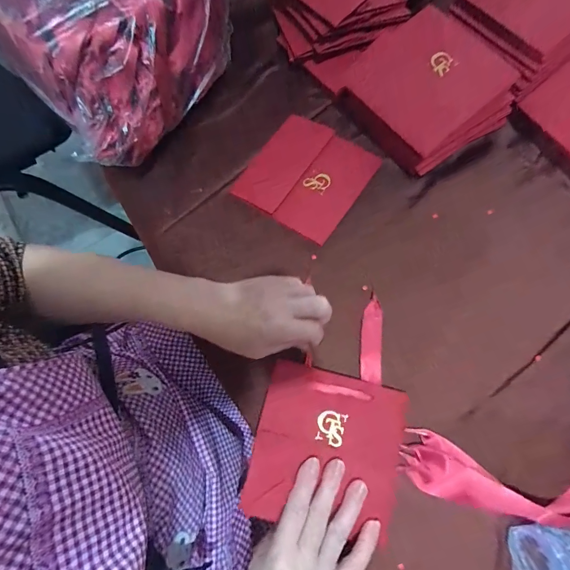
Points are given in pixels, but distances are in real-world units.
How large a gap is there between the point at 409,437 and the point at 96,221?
72.9 centimetres

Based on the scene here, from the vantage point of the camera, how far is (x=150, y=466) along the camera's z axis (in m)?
0.335

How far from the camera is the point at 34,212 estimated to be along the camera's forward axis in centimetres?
64.3

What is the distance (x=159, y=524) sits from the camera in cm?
32.8

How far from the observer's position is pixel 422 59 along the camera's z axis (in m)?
0.381

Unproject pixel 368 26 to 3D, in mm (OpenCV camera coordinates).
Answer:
(106, -327, 428)

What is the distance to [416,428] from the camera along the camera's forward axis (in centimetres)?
34.2

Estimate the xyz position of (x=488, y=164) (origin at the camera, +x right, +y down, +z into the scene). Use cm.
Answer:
(25.3, -14.9, 41.8)

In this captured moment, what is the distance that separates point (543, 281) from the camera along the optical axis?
0.377 m

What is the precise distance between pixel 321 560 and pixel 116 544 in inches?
6.54

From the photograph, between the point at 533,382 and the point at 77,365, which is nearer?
the point at 77,365

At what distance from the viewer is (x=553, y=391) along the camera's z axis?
34.6 cm

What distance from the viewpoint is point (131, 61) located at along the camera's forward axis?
1.153ft

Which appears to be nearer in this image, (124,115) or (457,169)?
(124,115)

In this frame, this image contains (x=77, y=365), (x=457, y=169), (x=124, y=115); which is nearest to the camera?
(x=77, y=365)

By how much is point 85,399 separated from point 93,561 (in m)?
0.108

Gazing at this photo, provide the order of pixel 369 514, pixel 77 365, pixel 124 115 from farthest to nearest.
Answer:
pixel 124 115, pixel 369 514, pixel 77 365

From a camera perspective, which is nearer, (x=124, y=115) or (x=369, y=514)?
(x=369, y=514)

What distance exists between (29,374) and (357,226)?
13.09 inches

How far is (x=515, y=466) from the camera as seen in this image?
0.326 meters

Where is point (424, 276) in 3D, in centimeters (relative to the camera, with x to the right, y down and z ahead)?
(15.6, -1.0, 38.1)

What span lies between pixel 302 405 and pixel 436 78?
0.394 m

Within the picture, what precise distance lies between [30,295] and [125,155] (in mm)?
180
